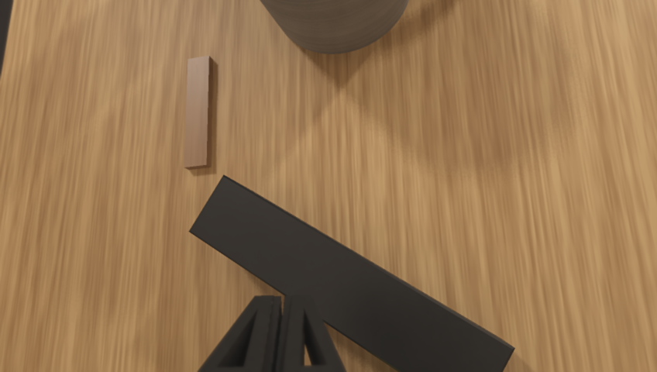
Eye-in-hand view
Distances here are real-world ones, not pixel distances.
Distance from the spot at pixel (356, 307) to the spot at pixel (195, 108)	13.8 cm
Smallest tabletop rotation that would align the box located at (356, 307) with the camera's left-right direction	31°
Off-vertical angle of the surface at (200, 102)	90°
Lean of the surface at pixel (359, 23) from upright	4°
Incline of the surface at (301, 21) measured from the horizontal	86°
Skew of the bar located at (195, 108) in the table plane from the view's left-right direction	87°
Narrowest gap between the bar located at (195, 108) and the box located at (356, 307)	2.8 cm
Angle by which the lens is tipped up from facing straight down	19°
